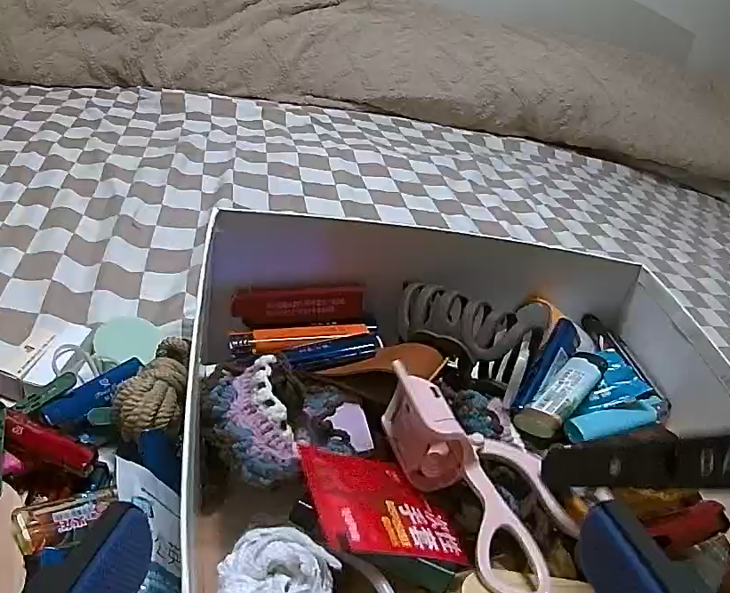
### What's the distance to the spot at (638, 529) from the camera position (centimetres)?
It's 8.8 centimetres away.

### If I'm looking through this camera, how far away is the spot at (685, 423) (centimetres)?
31.2 centimetres, roughly.

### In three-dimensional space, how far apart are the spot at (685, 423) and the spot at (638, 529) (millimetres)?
Around 278 millimetres.

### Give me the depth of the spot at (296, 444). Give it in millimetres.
231 millimetres from the camera.

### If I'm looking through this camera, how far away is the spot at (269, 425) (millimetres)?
It's 230 millimetres away.

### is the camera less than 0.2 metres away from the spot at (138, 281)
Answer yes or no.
no

